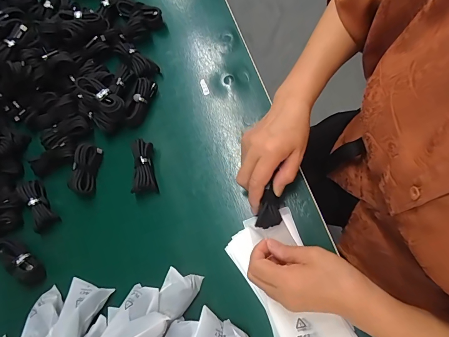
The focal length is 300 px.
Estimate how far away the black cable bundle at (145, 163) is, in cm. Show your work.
Opposite edges: (141, 138), (141, 195)
Physical span ≈ 8.2 cm
Span in the image = 195 - 138 = 57 px
Distance = focal length · physical span / span in the image = 300 · 8.2 / 57 = 43.2 cm
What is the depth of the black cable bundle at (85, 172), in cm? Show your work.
Opposite edges: (91, 143), (79, 195)
Physical span ≈ 7.9 cm
Span in the image = √((91 - 79)² + (195 - 143)²) = 53 px
Distance = focal length · physical span / span in the image = 300 · 7.9 / 53 = 44.7 cm
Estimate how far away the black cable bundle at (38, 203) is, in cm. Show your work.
Opposite edges: (23, 182), (47, 229)
Physical span ≈ 8.0 cm
Span in the image = √((47 - 23)² + (229 - 182)²) = 53 px
Distance = focal length · physical span / span in the image = 300 · 8.0 / 53 = 45.3 cm
